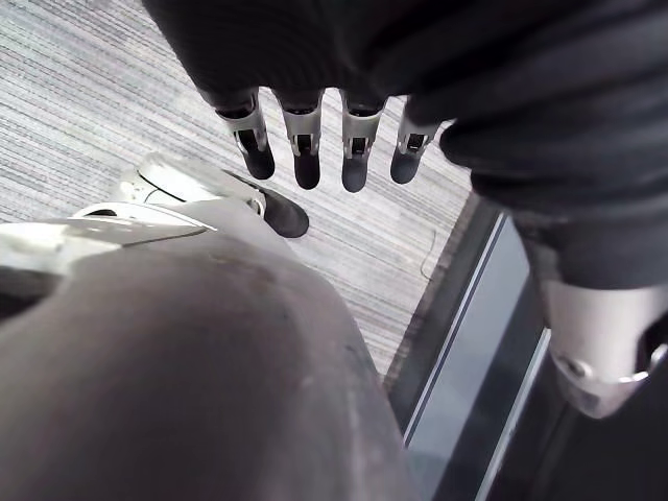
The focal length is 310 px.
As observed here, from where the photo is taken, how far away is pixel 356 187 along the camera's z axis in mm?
175

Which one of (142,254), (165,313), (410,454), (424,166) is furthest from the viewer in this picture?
(424,166)

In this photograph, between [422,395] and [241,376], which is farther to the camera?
[422,395]

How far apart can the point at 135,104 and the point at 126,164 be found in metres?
0.09

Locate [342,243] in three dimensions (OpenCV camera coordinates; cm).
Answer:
(0.0, -3.1, 60.8)

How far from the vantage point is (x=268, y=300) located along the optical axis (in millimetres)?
110

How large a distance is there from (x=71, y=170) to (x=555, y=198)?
0.62 m

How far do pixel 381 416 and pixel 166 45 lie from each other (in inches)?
24.57

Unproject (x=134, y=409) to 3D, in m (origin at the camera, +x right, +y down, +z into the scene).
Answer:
(-0.042, 0.030, 0.064)

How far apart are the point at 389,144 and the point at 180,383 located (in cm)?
61.4

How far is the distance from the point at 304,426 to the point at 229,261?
0.246 ft

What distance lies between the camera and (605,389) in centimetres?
9.1

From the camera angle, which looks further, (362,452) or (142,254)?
(142,254)

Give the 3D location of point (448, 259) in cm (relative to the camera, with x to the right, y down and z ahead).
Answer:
(22.4, -0.2, 67.6)

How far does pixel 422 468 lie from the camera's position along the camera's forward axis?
54.4 centimetres

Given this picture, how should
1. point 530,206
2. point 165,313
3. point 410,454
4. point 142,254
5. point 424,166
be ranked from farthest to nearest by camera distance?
point 424,166 > point 410,454 > point 142,254 > point 165,313 > point 530,206

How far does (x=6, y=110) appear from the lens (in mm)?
443

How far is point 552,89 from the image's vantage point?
50 mm

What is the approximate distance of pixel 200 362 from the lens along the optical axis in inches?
3.07

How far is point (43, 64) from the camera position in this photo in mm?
452

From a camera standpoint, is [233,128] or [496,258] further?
[496,258]

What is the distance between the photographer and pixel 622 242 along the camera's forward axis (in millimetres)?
63

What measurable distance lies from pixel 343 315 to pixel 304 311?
37 millimetres
